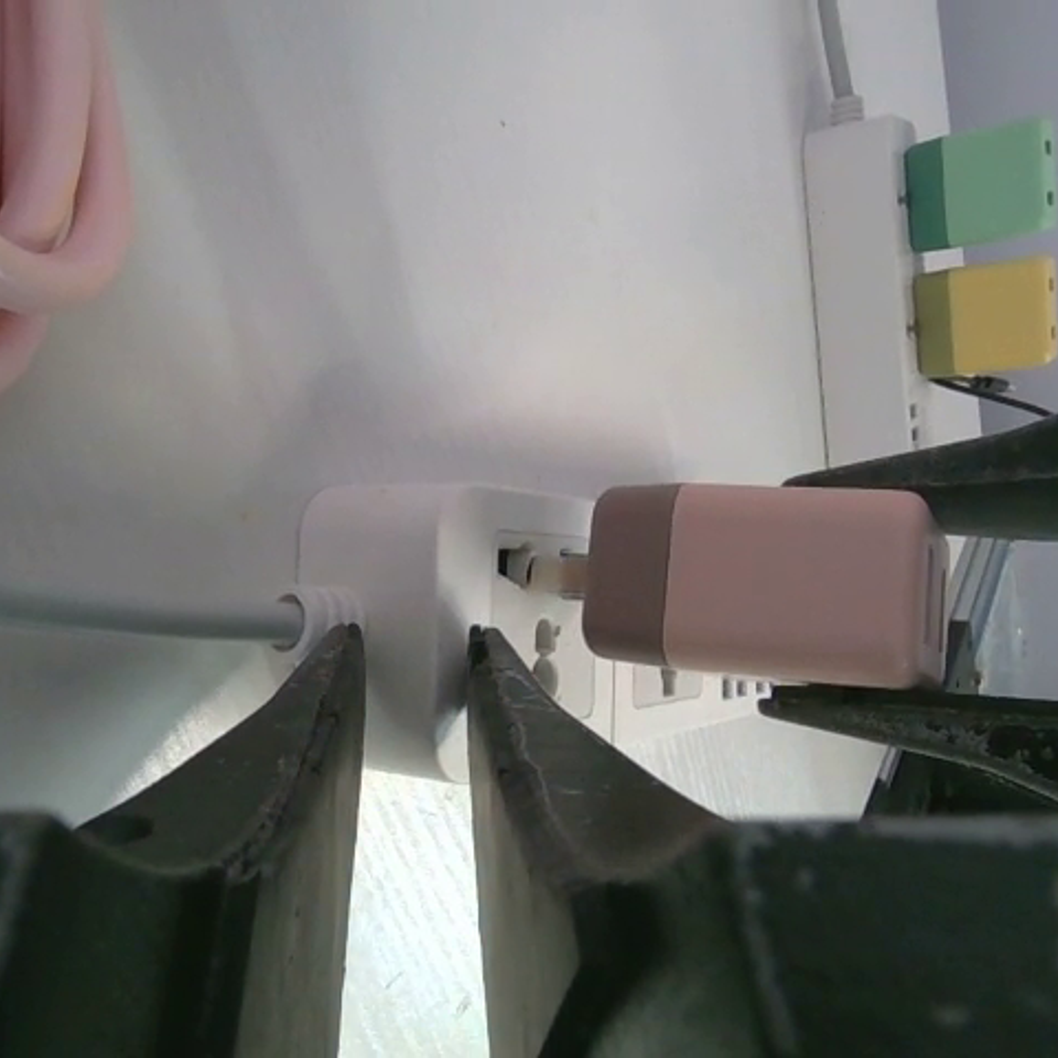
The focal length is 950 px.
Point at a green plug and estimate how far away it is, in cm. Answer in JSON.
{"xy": [977, 175], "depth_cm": 34.6}
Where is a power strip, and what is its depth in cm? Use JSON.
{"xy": [873, 386], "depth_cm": 36.5}
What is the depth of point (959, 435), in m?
0.415
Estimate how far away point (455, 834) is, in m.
0.195
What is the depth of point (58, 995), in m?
0.035
